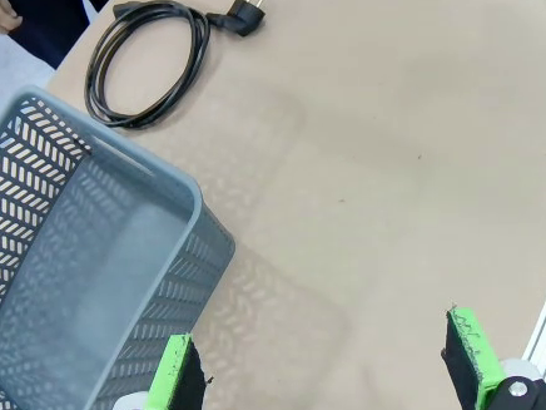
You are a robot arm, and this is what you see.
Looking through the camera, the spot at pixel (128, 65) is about 49.1 centimeters away.
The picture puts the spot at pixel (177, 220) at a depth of 42.4 centimeters.
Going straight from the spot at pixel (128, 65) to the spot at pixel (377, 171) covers 30.6 centimeters.
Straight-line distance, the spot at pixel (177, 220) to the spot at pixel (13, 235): 18.0 centimeters.
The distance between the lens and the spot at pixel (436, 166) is 39.8 centimeters.
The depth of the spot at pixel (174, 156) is 44.8 centimeters.
